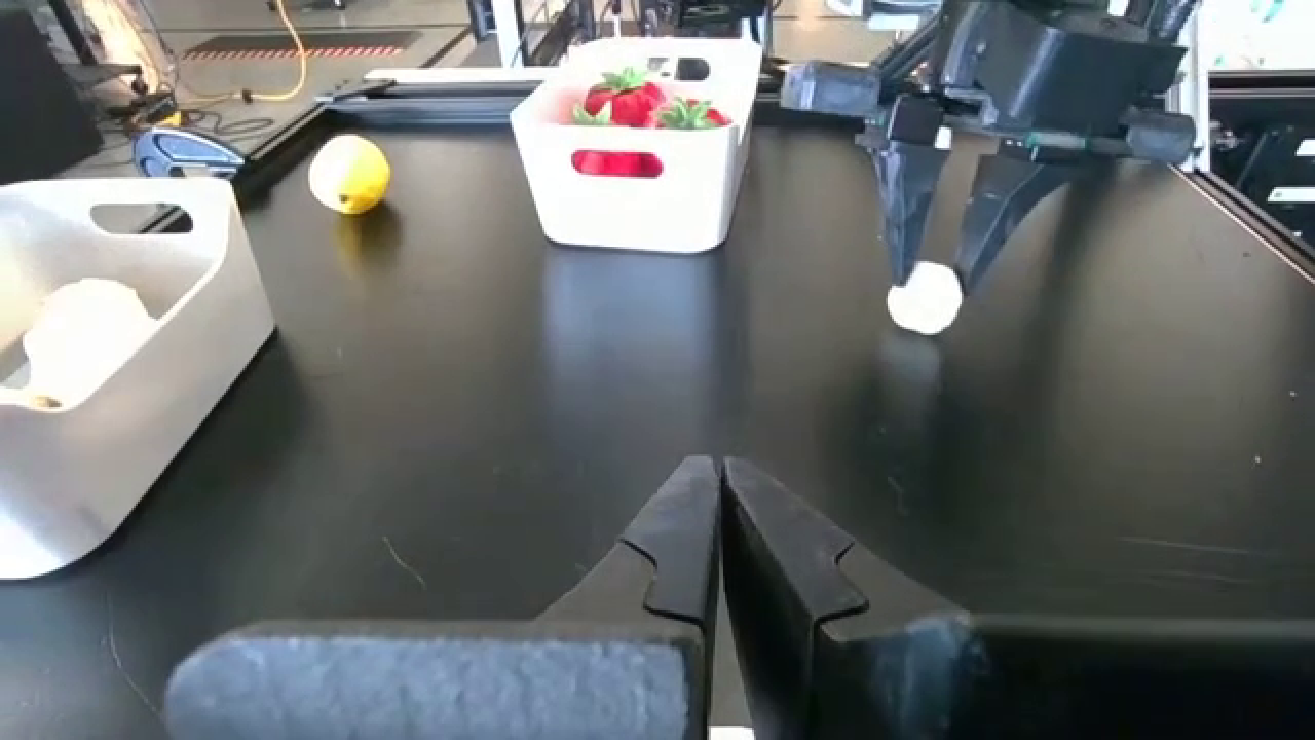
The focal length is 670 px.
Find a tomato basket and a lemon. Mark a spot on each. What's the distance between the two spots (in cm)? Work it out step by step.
Tomato basket: pixel (660, 212), depth ~ 40.8 cm
Lemon: pixel (350, 175), depth ~ 46.4 cm
Difference across the image ~ 22.2 cm
Depth difference = 46.4 - 40.8 = 5.6 cm
Straight-line distance = sqrt(difference across the image**2 + depth difference**2) = sqrt(22.2**2 + 5.6**2) = 22.9 cm
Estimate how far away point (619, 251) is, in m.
0.43
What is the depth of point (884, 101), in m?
0.29
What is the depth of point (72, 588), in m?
0.25
